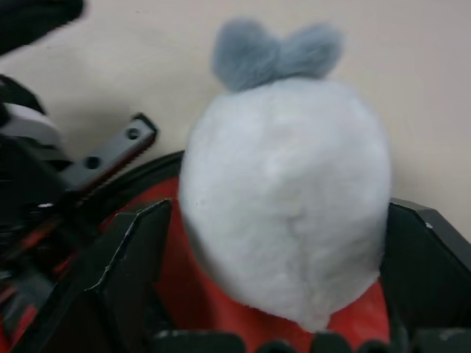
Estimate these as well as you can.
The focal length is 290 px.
What's the z-distance of the white fluffy toy from the camera?
=> 7.3 centimeters.
How much is the width of the white fluffy toy?
=> 6.3 centimeters.
